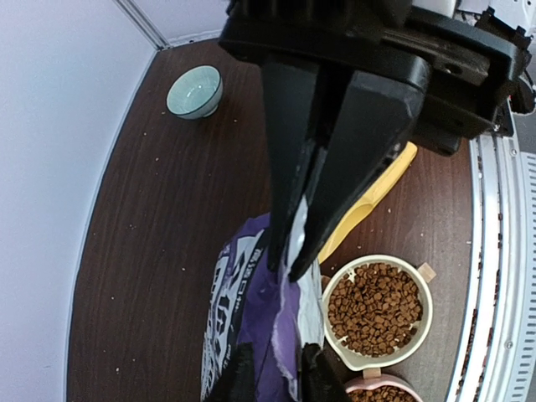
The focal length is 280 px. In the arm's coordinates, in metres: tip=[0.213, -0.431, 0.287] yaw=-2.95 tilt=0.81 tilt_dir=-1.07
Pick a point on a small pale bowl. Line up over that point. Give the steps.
Small pale bowl: pixel (388, 380)
Spot straight below the gripper: (278, 355)
Offset right in the picture: about 0.054 m
Offset up in the picture: about -0.074 m
Picture right, in the arm's axes = (cos(yaw), sin(yaw)) = (cos(-2.95), sin(-2.95)) = (-0.982, -0.190)
Picture up, in the arm's axes = (-sin(yaw), cos(yaw)) = (0.190, -0.982)
Move = offset right * picture right + offset up * picture up = 0.054 * (-0.982, -0.190) + (-0.074) * (0.190, -0.982) = (-0.067, 0.062) m
New position = tip + move = (0.213, -0.431) + (-0.067, 0.062) = (0.146, -0.369) m
Length of the move = sqrt((-0.067)^2 + 0.062^2) = 0.091 m
Already lined up (within 0.02 m)? 0.091 >= 0.02, so no
